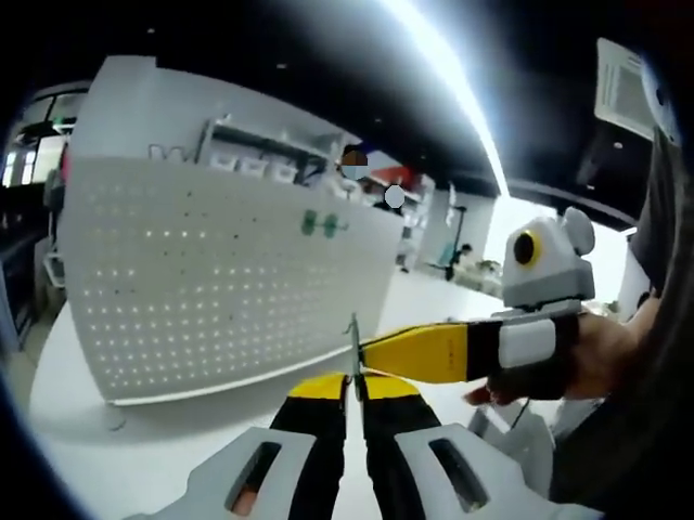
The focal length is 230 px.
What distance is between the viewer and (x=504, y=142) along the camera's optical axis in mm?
2632

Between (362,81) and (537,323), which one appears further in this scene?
(362,81)

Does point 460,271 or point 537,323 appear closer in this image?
point 537,323

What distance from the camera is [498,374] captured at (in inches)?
3.63

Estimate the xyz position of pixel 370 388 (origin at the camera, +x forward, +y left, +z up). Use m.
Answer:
(0.087, -0.008, -0.052)

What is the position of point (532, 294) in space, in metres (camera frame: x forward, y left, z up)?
(0.124, -0.128, -0.020)

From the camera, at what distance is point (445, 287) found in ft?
5.468

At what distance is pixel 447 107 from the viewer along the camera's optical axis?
7.821 ft

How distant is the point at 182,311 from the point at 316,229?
0.263m

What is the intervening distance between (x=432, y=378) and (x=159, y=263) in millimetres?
316

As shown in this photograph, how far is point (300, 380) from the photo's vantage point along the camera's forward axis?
42.9 cm

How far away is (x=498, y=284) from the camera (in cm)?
289.1

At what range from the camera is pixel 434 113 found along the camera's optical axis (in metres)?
2.587

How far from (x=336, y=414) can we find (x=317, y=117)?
3.674 metres

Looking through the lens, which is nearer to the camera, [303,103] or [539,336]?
[539,336]

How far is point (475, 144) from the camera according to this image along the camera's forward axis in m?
3.117

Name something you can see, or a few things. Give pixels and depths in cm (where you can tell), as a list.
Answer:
- white perforated mounting plate (217,282): 29.4 cm
- thin upright hook assembly (354,345)
- white table (163,455)

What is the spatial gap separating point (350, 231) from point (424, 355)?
399mm
